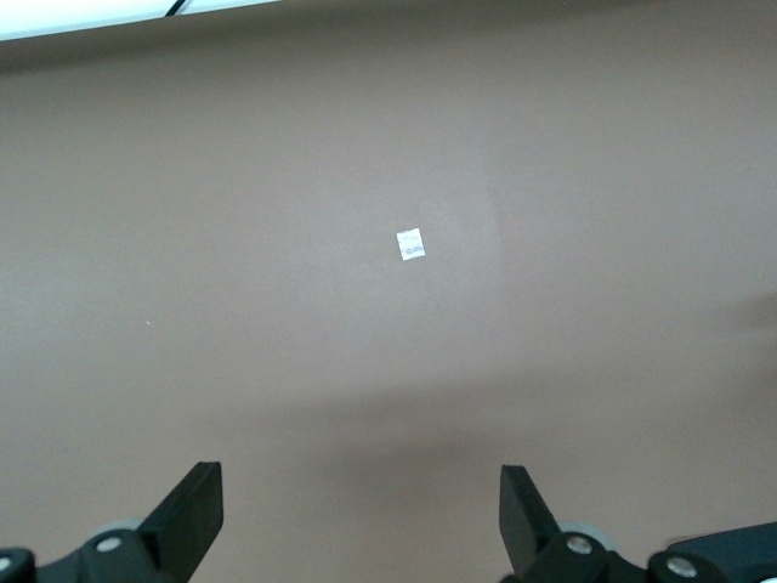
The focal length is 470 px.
Query: Left or right: which way must the jaws travel to line up with the small pale scrap at (410, 245)? Use a full sentence.
Result: The lateral correction needed for the small pale scrap at (410, 245) is to the right.
Query: Please estimate how far the small pale scrap at (410, 245) lies ahead of the gripper tips along its pointing axis. Answer in cm. Use a full sentence.
Result: In the gripper's forward direction, the gap from the tips to the small pale scrap at (410, 245) measures 33.9 cm.
